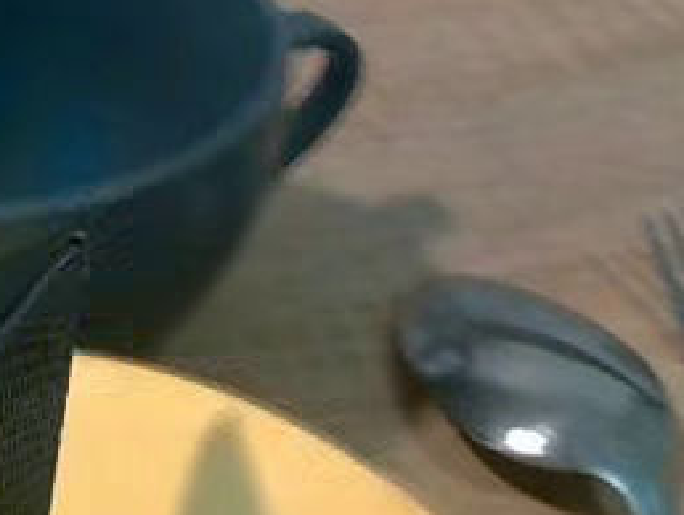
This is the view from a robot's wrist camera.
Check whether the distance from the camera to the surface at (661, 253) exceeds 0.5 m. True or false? false
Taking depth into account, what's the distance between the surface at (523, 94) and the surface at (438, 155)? 0.041 m
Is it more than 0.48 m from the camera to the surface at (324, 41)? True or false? false
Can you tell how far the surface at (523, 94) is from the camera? 0.288 m
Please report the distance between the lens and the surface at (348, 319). 0.211 m
